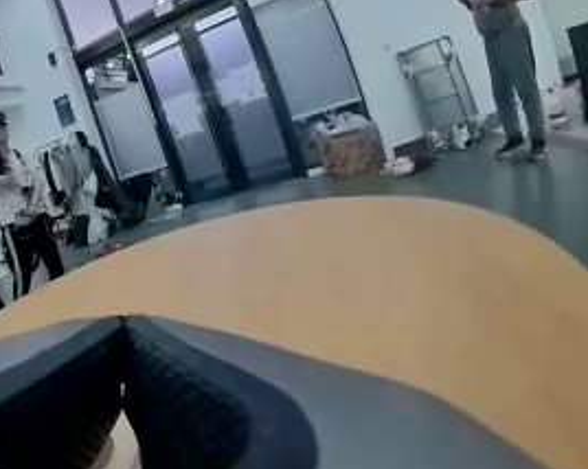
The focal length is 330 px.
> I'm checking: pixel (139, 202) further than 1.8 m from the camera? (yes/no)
yes
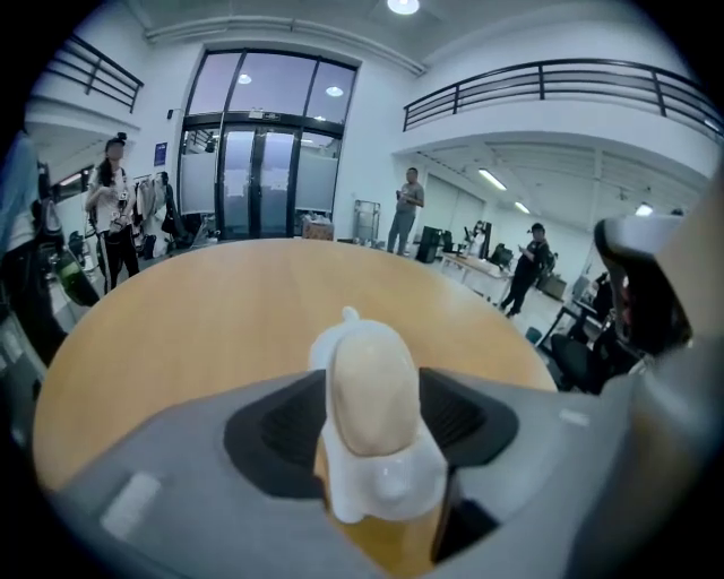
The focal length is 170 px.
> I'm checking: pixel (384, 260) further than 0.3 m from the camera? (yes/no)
yes
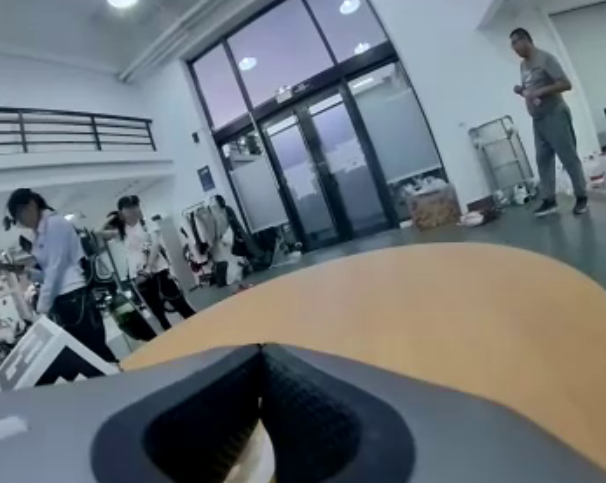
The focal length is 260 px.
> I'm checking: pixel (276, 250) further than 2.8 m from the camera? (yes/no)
yes
